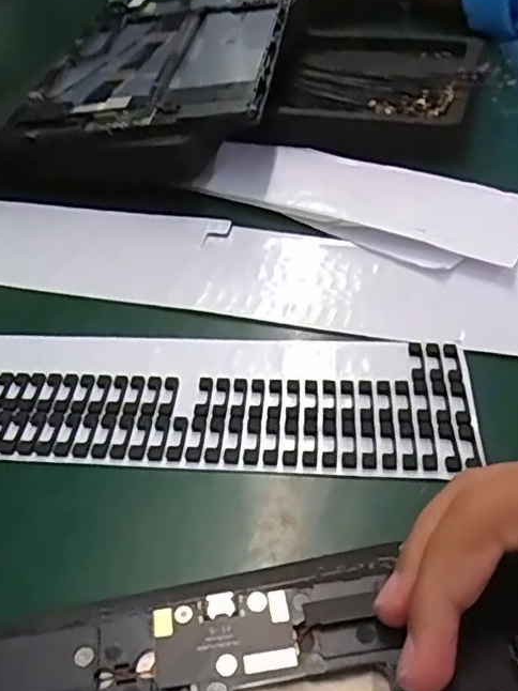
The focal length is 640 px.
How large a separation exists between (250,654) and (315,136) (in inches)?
12.07

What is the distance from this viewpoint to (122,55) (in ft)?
1.409

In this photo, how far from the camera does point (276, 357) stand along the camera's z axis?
0.262 meters

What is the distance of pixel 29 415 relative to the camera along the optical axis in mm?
245

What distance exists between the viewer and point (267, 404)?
24.2 centimetres

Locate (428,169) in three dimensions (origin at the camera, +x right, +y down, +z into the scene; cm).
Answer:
(9.5, -9.8, 36.4)

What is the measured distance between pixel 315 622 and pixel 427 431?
88 mm

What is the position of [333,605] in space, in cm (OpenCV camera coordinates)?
(2.0, 7.0, 17.0)

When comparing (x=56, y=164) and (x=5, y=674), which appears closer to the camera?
(x=5, y=674)

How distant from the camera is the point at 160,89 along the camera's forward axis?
36.3 centimetres

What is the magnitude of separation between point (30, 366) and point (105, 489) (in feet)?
0.243

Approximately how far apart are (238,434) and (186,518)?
3.6cm

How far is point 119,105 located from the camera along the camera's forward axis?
357 mm

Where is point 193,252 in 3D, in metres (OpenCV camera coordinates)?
(-0.034, -0.047, 0.330)

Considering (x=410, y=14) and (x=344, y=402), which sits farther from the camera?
(x=410, y=14)

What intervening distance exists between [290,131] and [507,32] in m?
0.247

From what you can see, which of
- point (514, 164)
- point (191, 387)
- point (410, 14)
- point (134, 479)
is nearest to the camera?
point (134, 479)

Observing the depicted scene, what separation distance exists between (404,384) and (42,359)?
148 millimetres

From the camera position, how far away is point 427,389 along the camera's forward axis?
244 millimetres

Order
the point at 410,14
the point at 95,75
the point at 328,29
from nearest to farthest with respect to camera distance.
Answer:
the point at 95,75, the point at 328,29, the point at 410,14

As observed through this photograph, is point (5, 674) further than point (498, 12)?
No

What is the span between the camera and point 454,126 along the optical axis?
0.362 m

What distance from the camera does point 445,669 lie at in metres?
0.142
